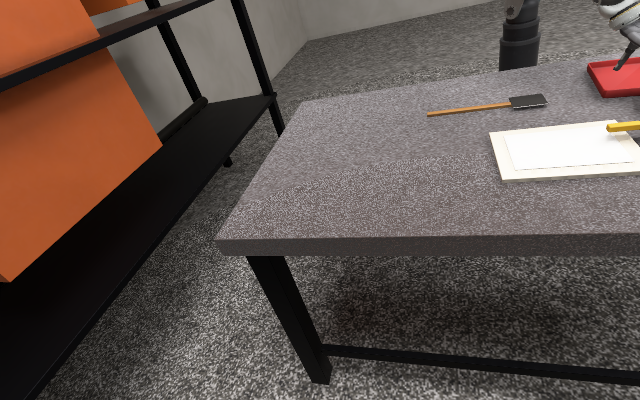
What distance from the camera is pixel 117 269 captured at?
1.317 meters

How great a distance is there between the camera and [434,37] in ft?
15.126

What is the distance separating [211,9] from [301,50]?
2443mm

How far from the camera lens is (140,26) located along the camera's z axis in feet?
4.592

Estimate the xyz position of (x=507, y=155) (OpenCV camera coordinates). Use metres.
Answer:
(0.452, -0.107, 0.845)

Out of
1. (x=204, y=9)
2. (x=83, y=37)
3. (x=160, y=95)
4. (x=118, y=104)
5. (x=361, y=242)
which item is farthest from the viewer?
(x=204, y=9)

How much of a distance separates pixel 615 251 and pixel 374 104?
0.876 meters

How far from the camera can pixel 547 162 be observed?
2.572ft

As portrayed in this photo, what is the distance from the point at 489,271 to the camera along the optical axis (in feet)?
5.175

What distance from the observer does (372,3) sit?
575.2 centimetres

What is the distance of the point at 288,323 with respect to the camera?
1128mm

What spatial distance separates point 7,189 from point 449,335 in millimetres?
1586

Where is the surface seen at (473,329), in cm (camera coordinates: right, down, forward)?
(60.7, 51.2, 138.5)

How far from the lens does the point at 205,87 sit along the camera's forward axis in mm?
3472

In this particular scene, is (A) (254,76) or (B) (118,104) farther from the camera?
(A) (254,76)

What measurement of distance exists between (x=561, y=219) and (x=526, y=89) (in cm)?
62.2

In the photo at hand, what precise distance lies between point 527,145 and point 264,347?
129.2 cm

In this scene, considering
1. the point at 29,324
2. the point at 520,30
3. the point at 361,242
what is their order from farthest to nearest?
the point at 520,30 > the point at 29,324 > the point at 361,242

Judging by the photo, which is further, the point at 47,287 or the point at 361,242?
the point at 47,287

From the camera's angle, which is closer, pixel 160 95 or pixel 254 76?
pixel 160 95

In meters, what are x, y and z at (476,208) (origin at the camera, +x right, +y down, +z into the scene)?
(0.333, 0.018, 0.745)

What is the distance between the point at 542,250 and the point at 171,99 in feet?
10.024

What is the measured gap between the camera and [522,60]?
1.564m
